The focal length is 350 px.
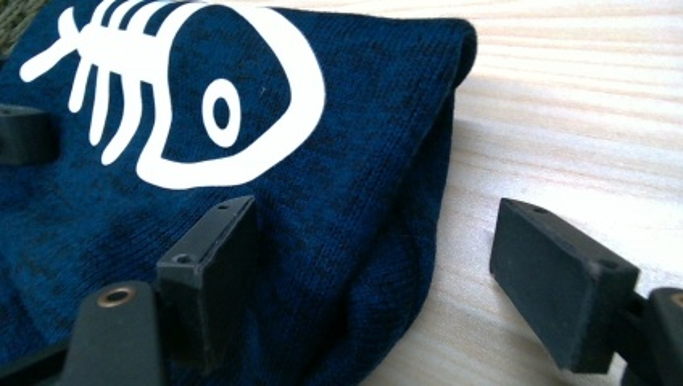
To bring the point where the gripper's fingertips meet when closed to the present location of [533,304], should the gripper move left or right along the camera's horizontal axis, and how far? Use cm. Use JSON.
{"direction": "right", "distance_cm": 3.2}

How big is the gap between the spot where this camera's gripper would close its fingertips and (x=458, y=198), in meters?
0.033

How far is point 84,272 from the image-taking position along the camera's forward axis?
91 mm

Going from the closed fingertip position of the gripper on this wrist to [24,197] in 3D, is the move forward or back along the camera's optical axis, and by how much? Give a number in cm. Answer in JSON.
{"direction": "forward", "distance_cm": 3.0}

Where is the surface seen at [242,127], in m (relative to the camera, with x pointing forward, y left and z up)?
(0.104, 0.029, 0.019)

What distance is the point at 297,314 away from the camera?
0.075 metres

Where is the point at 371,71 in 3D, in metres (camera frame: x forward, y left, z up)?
(0.088, -0.008, 0.031)

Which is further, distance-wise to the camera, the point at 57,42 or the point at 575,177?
the point at 57,42

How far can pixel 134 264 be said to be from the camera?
0.295 feet

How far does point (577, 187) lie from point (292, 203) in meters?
0.090

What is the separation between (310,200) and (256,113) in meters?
0.038

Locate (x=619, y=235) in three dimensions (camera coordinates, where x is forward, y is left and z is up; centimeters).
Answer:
(9.9, -8.0, -1.2)

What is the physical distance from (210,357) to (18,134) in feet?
0.455

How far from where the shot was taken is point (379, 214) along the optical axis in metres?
0.077

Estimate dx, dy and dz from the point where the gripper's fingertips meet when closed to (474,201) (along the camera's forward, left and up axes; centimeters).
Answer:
(0.5, -3.6, 0.3)

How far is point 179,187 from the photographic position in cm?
11.0

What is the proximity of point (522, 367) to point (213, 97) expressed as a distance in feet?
0.390

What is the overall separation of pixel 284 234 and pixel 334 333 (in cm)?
2.5

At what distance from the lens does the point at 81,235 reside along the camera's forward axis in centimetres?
10.0

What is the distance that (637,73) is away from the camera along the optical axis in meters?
0.118

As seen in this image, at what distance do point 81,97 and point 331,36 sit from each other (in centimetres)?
11.7

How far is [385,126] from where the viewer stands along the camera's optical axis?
0.271 feet

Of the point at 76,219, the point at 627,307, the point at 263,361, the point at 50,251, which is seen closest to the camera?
the point at 627,307

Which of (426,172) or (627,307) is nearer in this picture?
(627,307)

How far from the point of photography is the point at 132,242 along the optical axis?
3.65 inches

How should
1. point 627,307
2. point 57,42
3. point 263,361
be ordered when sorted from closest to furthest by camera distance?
1. point 627,307
2. point 263,361
3. point 57,42

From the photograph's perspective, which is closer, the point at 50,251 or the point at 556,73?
the point at 50,251
